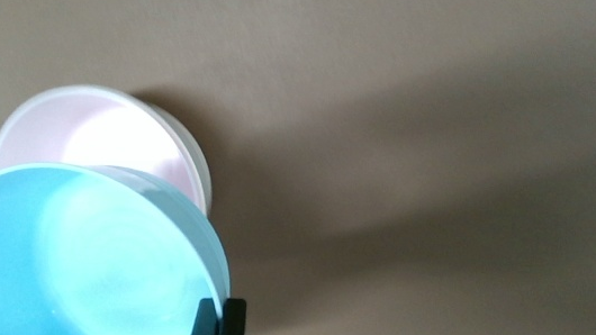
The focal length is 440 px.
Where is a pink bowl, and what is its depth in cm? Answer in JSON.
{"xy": [104, 138], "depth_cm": 25.3}
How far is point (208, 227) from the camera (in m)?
0.170
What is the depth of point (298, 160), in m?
0.243
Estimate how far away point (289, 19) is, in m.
0.229
